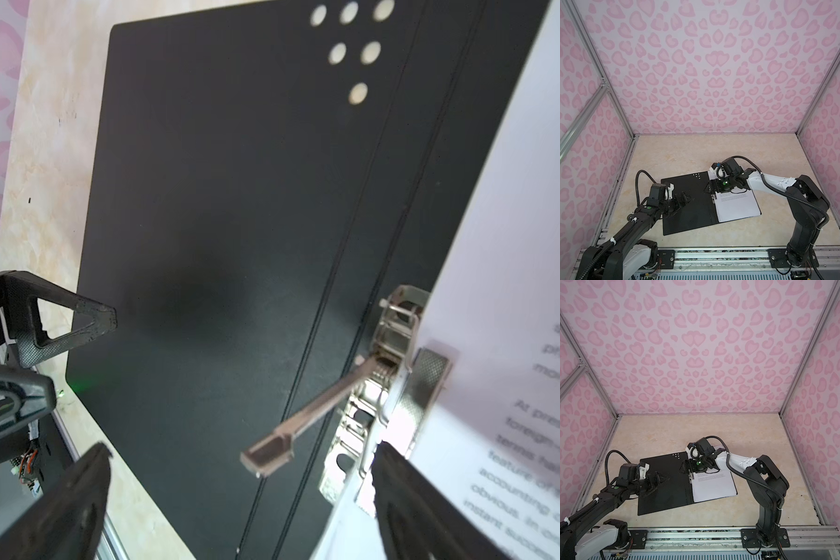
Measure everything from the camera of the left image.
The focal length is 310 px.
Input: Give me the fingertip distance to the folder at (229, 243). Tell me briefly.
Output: roughly 10.9 centimeters
